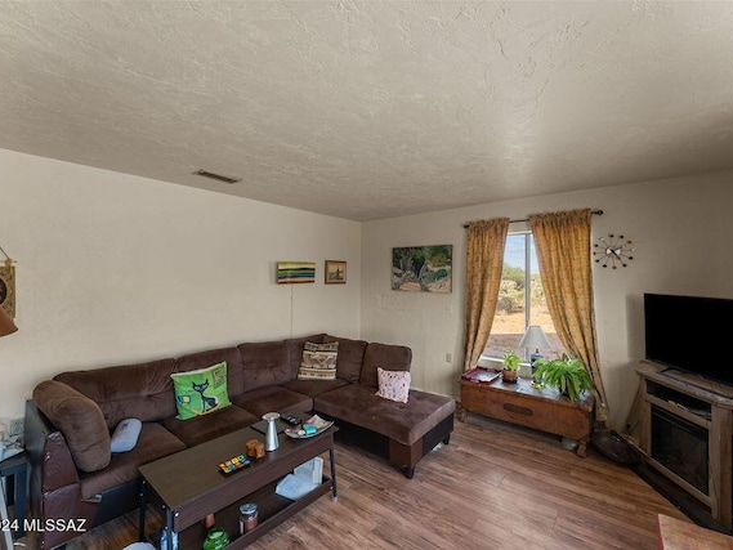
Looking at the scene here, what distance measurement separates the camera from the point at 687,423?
2243 millimetres

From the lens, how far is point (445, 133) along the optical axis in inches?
79.0

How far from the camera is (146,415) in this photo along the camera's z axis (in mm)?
2682

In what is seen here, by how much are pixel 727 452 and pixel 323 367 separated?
10.9ft

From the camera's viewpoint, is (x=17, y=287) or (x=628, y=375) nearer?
(x=17, y=287)

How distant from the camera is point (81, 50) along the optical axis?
1.34 metres

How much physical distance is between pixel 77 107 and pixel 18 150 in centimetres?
112

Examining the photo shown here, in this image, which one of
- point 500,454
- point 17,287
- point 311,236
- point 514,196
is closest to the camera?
point 17,287

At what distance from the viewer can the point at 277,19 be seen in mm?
1146

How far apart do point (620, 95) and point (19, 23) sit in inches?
98.5

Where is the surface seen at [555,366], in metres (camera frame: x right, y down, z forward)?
(1.82, 0.87, 3.02)

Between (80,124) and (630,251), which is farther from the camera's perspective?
(630,251)

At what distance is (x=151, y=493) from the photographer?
188cm

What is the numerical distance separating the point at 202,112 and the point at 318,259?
2.88 m

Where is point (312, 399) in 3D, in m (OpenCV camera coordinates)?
(-0.53, 1.24, 3.23)

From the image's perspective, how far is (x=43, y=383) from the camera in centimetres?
232

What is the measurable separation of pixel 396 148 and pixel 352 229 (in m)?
2.88

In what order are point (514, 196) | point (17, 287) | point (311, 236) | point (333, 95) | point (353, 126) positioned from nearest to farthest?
point (333, 95)
point (353, 126)
point (17, 287)
point (514, 196)
point (311, 236)

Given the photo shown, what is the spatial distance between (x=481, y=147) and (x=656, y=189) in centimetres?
195

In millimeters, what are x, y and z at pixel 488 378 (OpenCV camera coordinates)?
(1342, 1123, 3475)

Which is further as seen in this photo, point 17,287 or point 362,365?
point 362,365

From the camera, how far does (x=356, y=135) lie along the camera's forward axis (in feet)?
6.80

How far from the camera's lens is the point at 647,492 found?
2.36m
